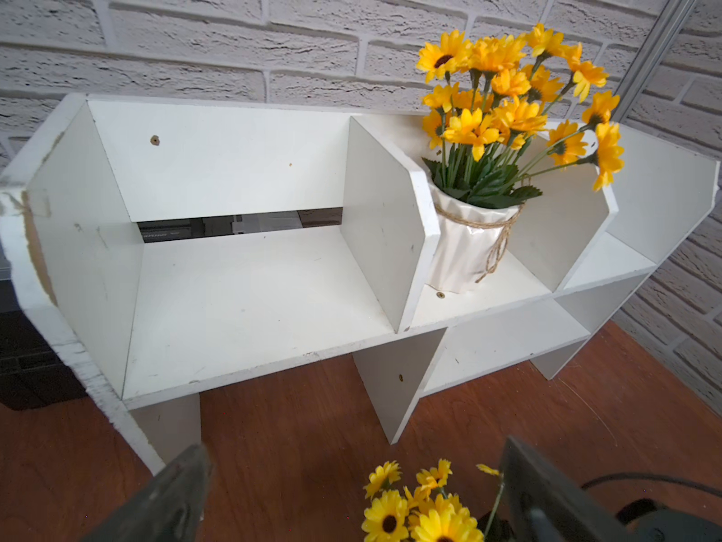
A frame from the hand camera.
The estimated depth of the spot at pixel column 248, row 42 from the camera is 0.40 m.
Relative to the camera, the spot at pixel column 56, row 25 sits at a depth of 0.33 m.
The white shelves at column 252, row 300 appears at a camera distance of 0.24 m.
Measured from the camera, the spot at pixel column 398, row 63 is 0.48 m away.
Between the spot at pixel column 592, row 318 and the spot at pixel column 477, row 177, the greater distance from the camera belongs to the spot at pixel column 592, row 318.
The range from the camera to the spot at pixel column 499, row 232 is 0.25 m.
